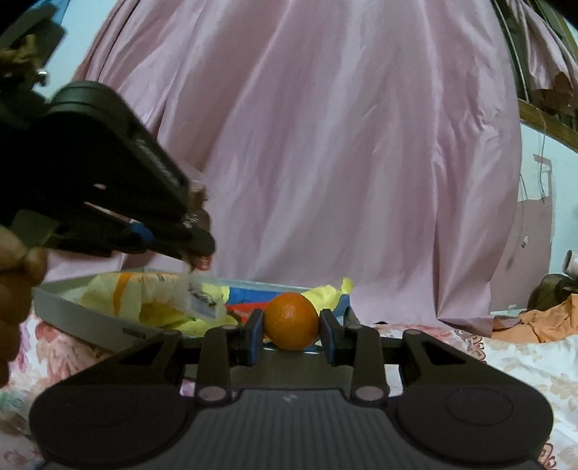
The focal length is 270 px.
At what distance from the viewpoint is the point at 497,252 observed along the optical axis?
44.5cm

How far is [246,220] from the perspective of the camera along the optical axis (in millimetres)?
473

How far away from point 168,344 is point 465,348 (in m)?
0.304

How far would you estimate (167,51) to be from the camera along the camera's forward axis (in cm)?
41.7

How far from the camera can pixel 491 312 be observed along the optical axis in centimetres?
52.5

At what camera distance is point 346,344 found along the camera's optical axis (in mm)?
99

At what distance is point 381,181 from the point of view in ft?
1.481

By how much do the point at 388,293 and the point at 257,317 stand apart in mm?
434

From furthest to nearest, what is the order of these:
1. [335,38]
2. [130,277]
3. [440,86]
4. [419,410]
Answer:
[440,86] → [335,38] → [130,277] → [419,410]

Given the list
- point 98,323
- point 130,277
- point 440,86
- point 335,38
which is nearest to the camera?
point 98,323

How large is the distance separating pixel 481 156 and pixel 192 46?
1.928 ft

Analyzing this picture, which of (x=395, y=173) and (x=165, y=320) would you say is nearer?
(x=165, y=320)

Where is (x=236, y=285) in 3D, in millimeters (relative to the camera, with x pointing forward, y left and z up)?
(415, 87, -54)

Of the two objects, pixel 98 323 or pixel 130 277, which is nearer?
pixel 98 323

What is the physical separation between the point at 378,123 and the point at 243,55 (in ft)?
1.027

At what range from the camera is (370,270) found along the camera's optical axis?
1.615 feet

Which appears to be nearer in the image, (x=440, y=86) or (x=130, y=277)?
(x=130, y=277)

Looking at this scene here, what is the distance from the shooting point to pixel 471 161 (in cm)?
41.8

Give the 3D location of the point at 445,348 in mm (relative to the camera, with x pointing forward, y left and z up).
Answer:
(73, -51, -32)

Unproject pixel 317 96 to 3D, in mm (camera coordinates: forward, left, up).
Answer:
(409, -46, 269)

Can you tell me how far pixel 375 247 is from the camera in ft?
1.583

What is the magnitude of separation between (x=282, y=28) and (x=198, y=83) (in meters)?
0.272

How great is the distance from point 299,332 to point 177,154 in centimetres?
39.7
